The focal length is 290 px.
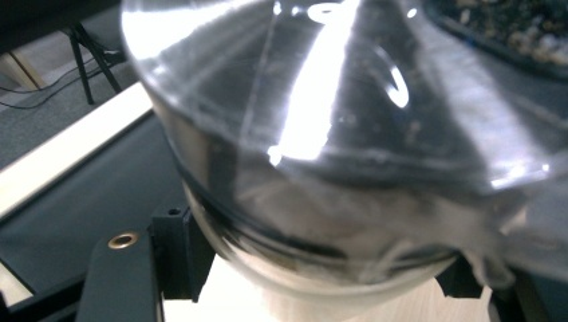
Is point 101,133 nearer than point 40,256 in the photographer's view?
No

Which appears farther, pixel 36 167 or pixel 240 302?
pixel 36 167

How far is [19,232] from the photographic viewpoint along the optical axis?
32.3cm

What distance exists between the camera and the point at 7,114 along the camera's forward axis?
1.351 metres

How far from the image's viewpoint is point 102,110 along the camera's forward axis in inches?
17.40

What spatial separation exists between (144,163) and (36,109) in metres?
1.430

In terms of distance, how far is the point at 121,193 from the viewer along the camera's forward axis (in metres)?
0.354

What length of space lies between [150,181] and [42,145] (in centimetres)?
17.6

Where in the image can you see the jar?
(322, 134)

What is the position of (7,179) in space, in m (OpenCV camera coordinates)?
(-0.349, 0.022, 0.364)

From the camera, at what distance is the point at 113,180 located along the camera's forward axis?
367 mm

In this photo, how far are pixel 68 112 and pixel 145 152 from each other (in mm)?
1295

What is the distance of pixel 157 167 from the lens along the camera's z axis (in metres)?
0.381

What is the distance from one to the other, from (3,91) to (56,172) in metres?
1.599

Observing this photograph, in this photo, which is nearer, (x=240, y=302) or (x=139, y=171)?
(x=240, y=302)

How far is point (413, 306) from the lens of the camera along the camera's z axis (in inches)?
11.90

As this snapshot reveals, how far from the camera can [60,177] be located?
367 mm

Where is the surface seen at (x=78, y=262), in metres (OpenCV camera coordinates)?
(-0.217, 0.106, 0.304)
